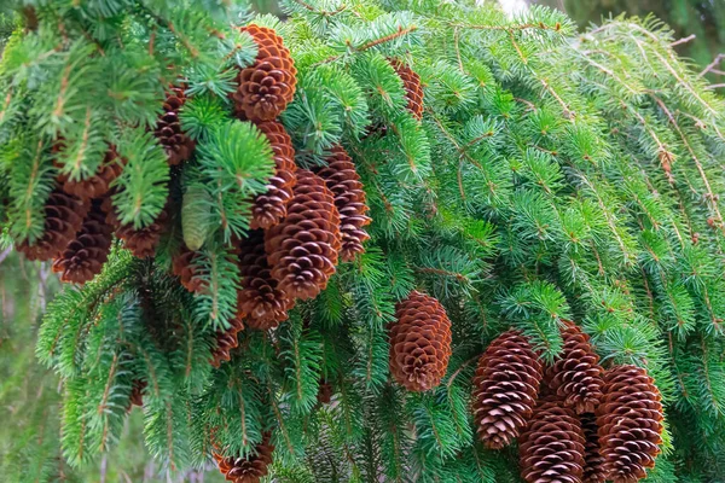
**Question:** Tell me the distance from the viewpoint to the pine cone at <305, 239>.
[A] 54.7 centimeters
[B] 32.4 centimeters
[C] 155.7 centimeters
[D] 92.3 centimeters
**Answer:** [D]

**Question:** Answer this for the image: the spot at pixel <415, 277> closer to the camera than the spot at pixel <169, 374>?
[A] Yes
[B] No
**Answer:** [B]

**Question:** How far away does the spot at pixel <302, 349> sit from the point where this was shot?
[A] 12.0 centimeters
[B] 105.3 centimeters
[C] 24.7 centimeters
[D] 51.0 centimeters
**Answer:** [B]

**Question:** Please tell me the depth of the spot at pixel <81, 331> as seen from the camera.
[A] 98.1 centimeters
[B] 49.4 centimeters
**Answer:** [A]

